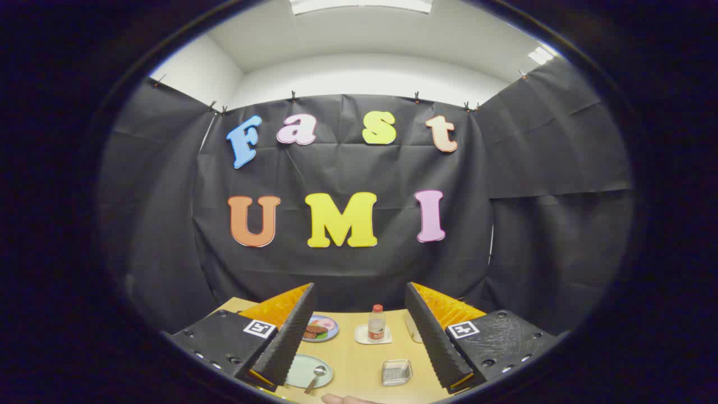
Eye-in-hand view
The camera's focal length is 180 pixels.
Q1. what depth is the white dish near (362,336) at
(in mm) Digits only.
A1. 534

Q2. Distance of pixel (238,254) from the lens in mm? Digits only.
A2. 805

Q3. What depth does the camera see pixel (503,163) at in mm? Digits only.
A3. 719

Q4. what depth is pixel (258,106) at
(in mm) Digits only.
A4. 869

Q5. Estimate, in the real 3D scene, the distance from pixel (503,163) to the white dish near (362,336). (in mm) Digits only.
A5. 1150

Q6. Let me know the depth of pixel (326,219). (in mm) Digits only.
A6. 866

